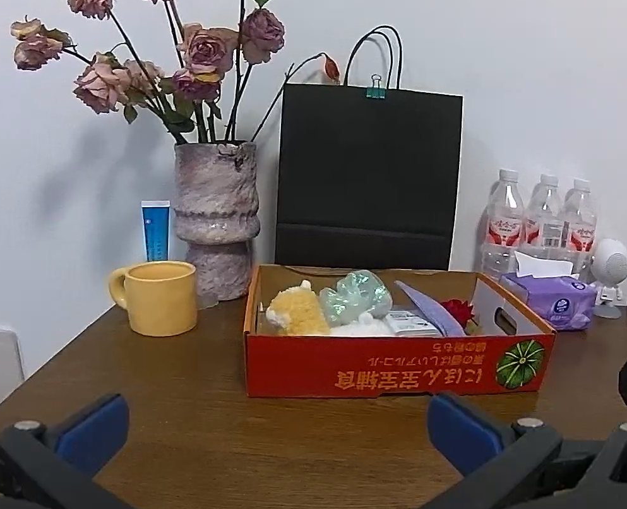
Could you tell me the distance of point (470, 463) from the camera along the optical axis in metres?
0.111

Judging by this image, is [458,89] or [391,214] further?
[458,89]

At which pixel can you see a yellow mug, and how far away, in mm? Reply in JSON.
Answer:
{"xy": [160, 297], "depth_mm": 560}

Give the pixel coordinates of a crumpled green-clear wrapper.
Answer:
(355, 292)

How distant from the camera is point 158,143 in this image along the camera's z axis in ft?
2.523

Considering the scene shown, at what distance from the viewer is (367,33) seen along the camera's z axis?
0.704 meters

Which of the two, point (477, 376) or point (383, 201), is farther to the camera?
point (383, 201)

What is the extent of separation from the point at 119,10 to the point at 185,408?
0.692 meters

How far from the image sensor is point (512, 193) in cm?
71.7

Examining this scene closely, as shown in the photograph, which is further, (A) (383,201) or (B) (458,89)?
(B) (458,89)

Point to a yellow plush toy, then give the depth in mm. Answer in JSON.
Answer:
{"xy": [297, 312], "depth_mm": 467}

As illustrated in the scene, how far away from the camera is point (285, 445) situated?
14.78 inches

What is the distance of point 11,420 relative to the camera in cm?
35.9

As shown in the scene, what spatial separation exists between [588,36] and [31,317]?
4.037 feet

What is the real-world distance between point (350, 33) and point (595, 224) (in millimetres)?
519

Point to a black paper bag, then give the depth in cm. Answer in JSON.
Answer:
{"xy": [369, 179], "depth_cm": 64.5}

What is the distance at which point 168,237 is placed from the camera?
71.8cm

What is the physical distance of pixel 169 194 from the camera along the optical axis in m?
0.789

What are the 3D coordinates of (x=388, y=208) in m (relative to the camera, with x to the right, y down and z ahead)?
(0.104, -0.064, 0.652)

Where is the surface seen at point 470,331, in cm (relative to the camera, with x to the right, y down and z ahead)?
(22.1, 10.5, 63.2)

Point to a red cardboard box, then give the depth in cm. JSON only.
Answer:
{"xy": [400, 371], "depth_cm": 44.8}

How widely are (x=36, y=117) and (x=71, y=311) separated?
395mm
